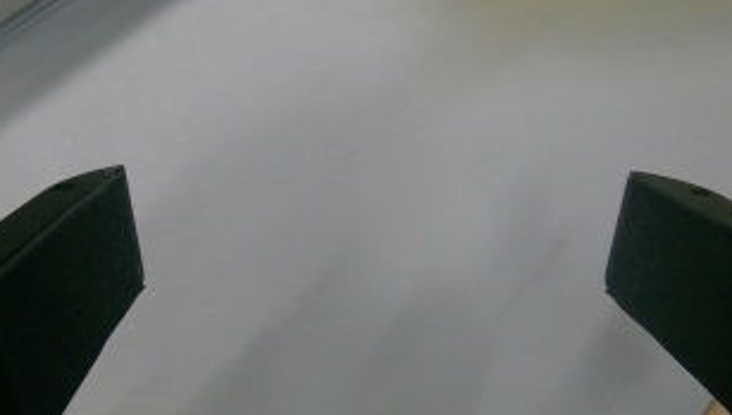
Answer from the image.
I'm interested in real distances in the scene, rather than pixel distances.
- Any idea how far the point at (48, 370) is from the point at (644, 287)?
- roughly 9.3 cm
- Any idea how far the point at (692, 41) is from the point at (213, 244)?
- roughly 16.0 cm
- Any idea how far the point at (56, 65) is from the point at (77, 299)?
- roughly 14.7 cm
